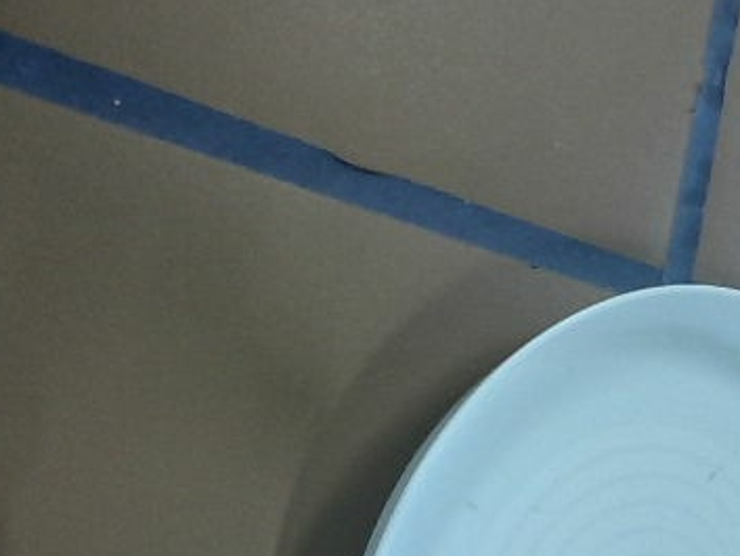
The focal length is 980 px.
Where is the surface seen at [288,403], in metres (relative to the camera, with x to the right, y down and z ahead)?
(-0.017, 0.027, 0.207)

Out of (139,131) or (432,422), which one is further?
(432,422)

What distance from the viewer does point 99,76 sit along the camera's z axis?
0.192 metres

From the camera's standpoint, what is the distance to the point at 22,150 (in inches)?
7.31

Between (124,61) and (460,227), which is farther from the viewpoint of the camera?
(460,227)

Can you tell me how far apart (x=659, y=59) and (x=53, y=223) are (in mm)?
157

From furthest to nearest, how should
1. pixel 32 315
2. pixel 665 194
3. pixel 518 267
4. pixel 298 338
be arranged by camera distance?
pixel 665 194
pixel 518 267
pixel 298 338
pixel 32 315

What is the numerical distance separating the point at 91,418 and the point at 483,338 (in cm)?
8.9

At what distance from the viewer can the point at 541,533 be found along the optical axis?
0.750 ft

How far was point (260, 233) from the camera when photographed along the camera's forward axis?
0.673 ft

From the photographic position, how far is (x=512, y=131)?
0.232 metres

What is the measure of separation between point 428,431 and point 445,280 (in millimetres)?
35

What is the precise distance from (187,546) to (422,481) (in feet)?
0.164

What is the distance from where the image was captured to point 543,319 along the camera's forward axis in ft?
0.771

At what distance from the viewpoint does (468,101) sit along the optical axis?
0.745 feet

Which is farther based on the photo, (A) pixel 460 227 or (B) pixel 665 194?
(B) pixel 665 194

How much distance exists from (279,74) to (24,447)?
90mm

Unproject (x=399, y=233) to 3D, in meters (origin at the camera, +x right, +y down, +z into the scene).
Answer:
(0.007, -0.010, 0.219)

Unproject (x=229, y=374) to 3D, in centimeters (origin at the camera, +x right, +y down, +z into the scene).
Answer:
(-2.9, 2.0, 20.2)

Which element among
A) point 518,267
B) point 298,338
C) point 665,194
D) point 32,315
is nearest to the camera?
point 32,315

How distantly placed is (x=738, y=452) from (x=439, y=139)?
11.7 centimetres

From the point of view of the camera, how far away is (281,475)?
206mm

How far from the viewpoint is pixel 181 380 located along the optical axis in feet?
0.648
